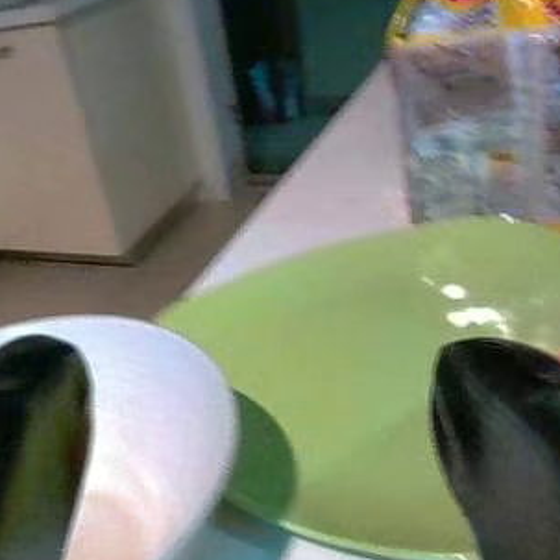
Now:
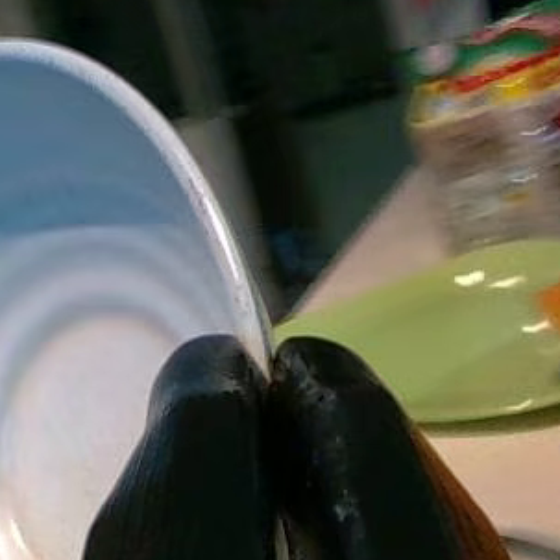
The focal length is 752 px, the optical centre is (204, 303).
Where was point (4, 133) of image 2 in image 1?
out of view
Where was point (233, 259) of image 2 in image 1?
moved
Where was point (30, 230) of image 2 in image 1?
out of view
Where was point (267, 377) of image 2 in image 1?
on the gripper
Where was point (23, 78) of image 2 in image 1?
out of view
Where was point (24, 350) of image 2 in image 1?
out of view
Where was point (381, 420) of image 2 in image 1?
on the gripper
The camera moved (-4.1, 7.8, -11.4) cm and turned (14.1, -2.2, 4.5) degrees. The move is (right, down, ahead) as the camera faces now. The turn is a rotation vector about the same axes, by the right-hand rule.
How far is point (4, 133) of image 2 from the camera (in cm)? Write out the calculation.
In image 1: out of view, so can't triangulate
Depth ≈ 14.9 cm
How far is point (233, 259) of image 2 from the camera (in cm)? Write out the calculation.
In image 1: it moved, so can't triangulate
Depth ≈ 9.6 cm
